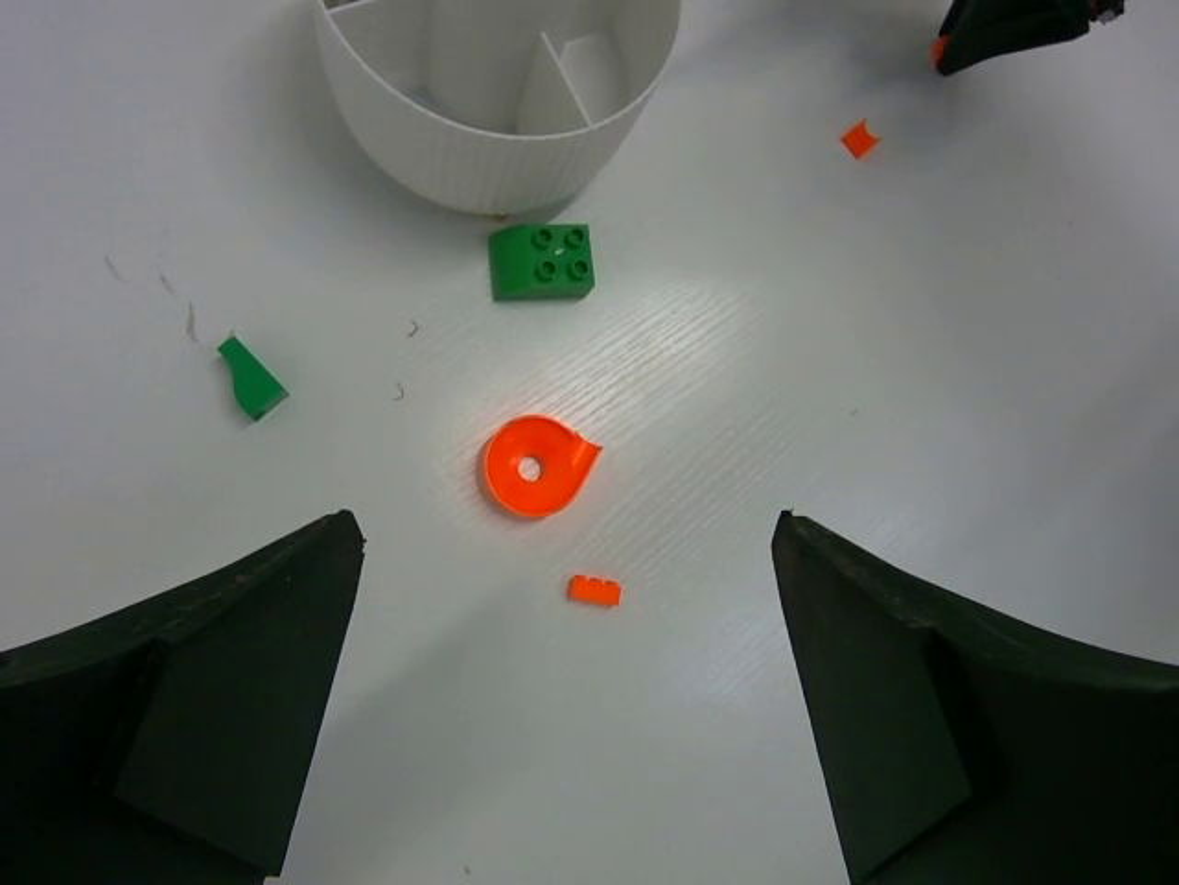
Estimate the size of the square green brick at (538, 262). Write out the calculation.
True size ~ 5.0 cm
Opposite edges: (490, 264), (592, 261)
Apparent size = sqrt((592 - 490)**2 + (264 - 261)**2) = 102 px
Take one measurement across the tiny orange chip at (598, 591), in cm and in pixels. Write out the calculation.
True size ~ 2.8 cm
Opposite edges: (566, 586), (622, 596)
Apparent size = sqrt((622 - 566)**2 + (596 - 586)**2) = 57 px
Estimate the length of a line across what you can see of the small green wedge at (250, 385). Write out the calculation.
True size ~ 3.4 cm
Opposite edges: (218, 349), (272, 409)
Apparent size = sqrt((272 - 218)**2 + (409 - 349)**2) = 81 px
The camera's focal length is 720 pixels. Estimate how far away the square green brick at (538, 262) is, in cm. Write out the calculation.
Distance from the camera = focal length * true size / apparent size = 720 * 5.0 / 102 = 35.3 cm
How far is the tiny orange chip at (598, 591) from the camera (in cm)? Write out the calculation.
Distance from the camera = focal length * true size / apparent size = 720 * 2.8 / 57 = 35.4 cm
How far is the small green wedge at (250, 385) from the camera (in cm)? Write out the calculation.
Distance from the camera = focal length * true size / apparent size = 720 * 3.4 / 81 = 30.2 cm
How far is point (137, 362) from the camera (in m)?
0.313
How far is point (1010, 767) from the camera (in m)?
0.067
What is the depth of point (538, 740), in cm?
33.7
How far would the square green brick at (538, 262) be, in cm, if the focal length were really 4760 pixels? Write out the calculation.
Distance from the camera = focal length * true size / apparent size = 4760 * 5.0 / 102 = 233.3 cm
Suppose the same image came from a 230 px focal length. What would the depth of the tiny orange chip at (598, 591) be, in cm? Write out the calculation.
Distance from the camera = focal length * true size / apparent size = 230 * 2.8 / 57 = 11.3 cm
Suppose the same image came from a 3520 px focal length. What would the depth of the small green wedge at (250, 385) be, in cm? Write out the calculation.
Distance from the camera = focal length * true size / apparent size = 3520 * 3.4 / 81 = 147.8 cm
